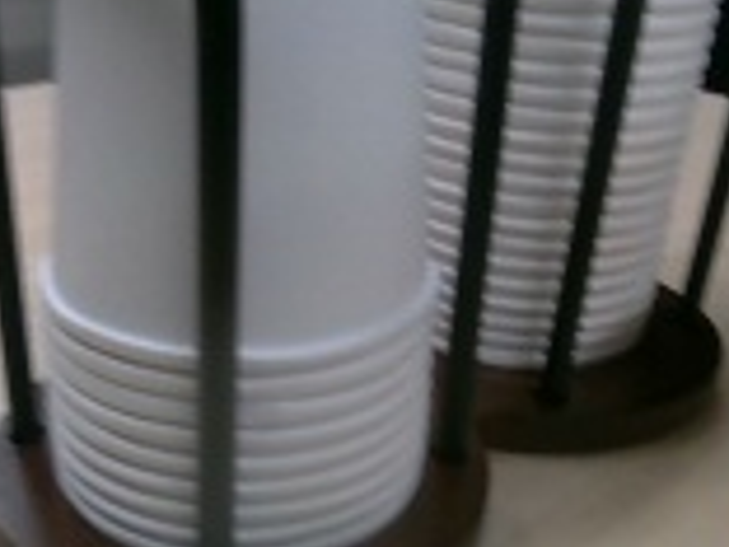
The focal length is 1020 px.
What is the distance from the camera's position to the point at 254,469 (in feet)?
0.561

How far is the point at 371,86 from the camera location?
6.38 inches

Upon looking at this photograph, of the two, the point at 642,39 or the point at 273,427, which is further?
the point at 642,39

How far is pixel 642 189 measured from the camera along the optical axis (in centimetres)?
24.5

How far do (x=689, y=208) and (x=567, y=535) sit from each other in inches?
8.92

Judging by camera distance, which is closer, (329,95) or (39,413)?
(329,95)

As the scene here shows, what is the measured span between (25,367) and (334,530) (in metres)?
0.072

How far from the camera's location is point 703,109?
1.848 feet

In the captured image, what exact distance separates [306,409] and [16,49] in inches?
67.50

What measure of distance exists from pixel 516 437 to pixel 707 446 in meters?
0.050

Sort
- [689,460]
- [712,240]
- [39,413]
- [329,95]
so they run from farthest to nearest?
1. [712,240]
2. [689,460]
3. [39,413]
4. [329,95]

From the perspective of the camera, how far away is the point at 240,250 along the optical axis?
0.148 m

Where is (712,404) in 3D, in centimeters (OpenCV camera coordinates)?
(9.0, 3.5, 27.3)

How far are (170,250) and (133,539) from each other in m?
0.058

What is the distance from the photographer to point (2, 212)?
18.8 cm

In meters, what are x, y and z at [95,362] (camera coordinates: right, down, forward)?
(-0.046, 0.015, 0.170)

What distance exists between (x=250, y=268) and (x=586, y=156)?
0.300 feet

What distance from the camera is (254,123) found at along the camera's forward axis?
0.153m

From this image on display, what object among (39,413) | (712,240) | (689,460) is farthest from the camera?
(712,240)

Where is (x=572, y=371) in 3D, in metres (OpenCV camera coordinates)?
(0.051, 0.025, 0.257)

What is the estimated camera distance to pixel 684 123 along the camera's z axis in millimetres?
248

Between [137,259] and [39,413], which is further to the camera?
[39,413]

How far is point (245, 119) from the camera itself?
0.502 feet
